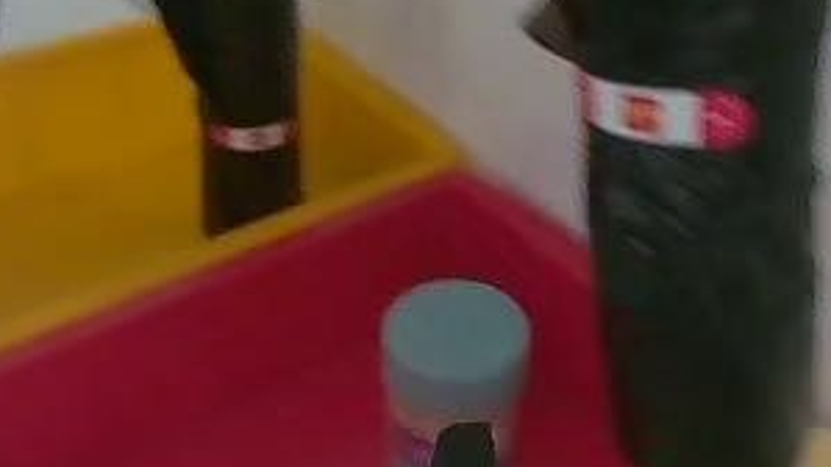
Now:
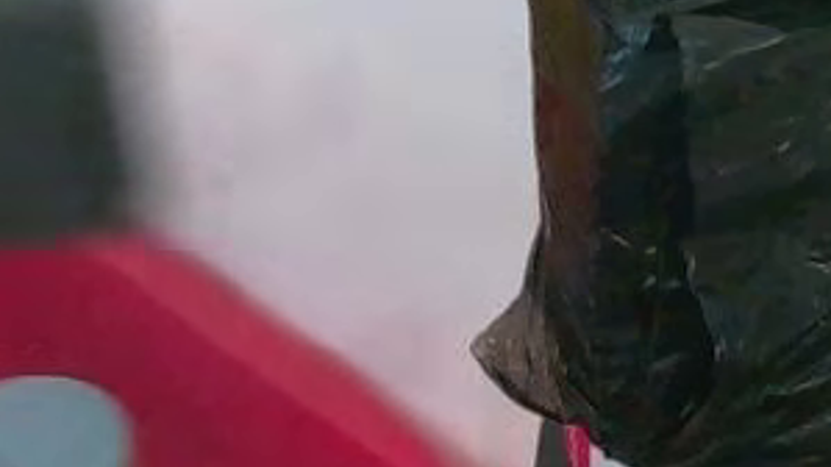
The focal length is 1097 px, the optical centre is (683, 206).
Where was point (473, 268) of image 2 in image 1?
hidden
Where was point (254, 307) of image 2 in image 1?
hidden
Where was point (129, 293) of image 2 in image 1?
[514, 242]
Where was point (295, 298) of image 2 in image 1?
hidden
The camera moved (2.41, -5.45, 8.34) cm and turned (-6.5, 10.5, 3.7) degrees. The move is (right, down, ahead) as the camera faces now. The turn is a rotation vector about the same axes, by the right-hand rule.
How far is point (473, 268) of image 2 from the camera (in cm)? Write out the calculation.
In image 1: hidden, so can't triangulate
Estimated depth: about 29.1 cm
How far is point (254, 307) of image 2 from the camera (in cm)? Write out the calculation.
In image 1: hidden, so can't triangulate
Estimated depth: about 34.2 cm
